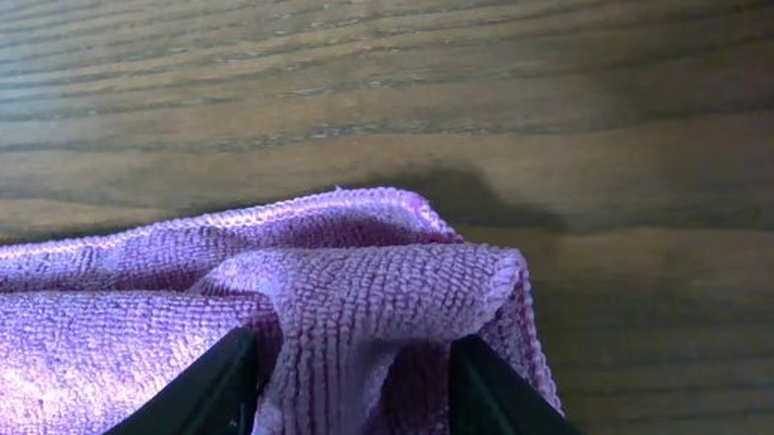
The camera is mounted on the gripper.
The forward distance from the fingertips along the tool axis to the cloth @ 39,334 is 18 millimetres.
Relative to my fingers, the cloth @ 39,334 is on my left.
